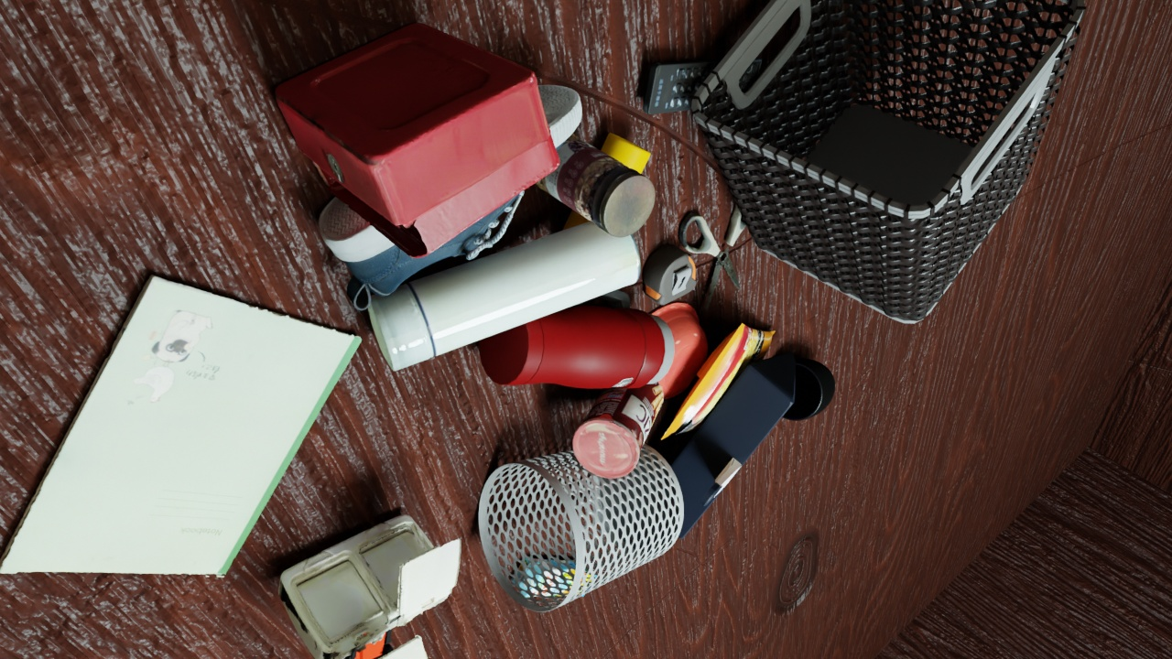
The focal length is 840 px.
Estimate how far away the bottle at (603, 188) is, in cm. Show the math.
Opposite edges: (557, 148), (653, 208)
Real size: about 9.6 cm
Size in pixels = sqrt((653 - 557)^2 + (208 - 148)^2) = 113 px
Distance = focal length * real size / size in pixels = 840 * 9.6 / 113 = 71.4 cm
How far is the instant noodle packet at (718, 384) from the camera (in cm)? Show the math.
Opposite edges: (763, 331), (661, 439)
Real size: about 18.7 cm
Size in pixels = sqrt((763 - 661)^2 + (439 - 331)^2) = 149 px
Distance = focal length * real size / size in pixels = 840 * 18.7 / 149 = 105.4 cm
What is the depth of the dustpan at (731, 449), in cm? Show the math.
Opposite edges: (793, 355), (679, 536)
Real size: about 26.5 cm
Size in pixels = sqrt((793 - 679)^2 + (536 - 355)^2) = 214 px
Distance = focal length * real size / size in pixels = 840 * 26.5 / 214 = 104.0 cm
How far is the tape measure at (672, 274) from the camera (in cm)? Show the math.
Opposite edges: (665, 243), (665, 304)
Real size: about 6.6 cm
Size in pixels = 304 - 243 = 61 px
Distance = focal length * real size / size in pixels = 840 * 6.6 / 61 = 90.9 cm
